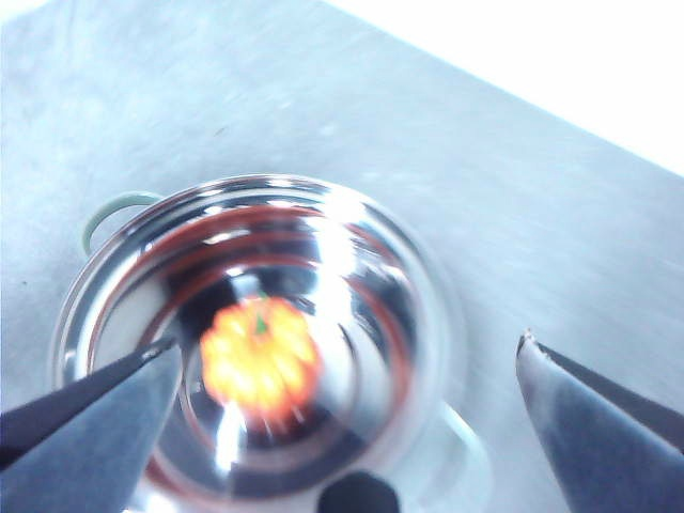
In this photo, of the pot at (358, 268) and the orange pumpkin at (261, 358), the more distant one is the pot.
The distance from the camera to the point at (231, 110) is 55.6 centimeters.
Between the point at (321, 33) and the point at (431, 291), the one that comes first in depth is the point at (431, 291).
The camera sees the point at (316, 142) at a depth of 54.0 centimeters.
As far as I can tell, the point at (513, 271) is 47.0 centimeters from the camera.
